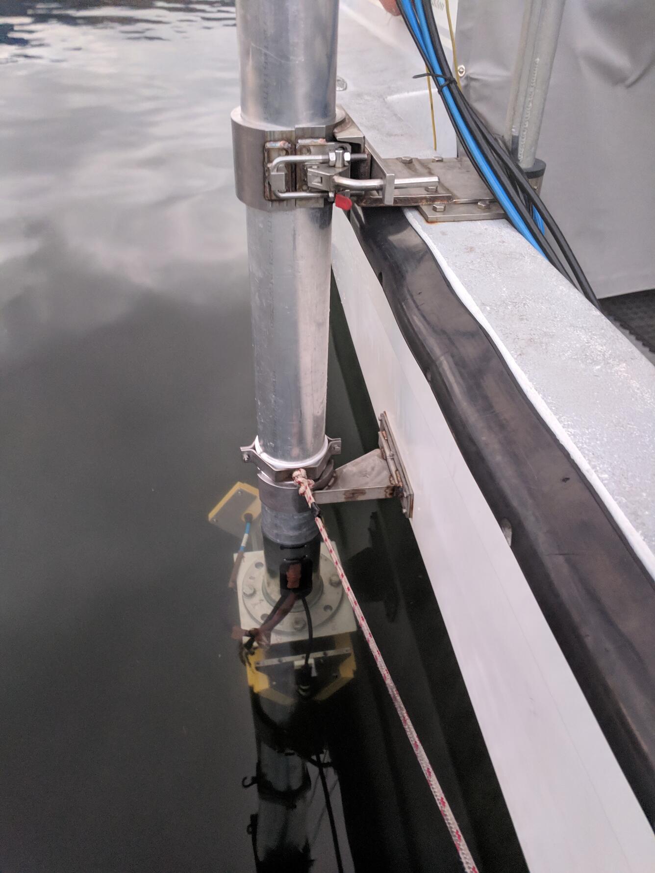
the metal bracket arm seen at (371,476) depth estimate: 4 feet
